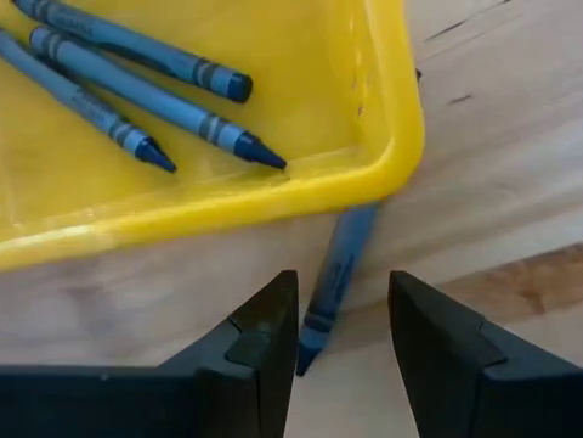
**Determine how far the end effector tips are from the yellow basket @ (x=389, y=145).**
Roughly 0.064 meters.

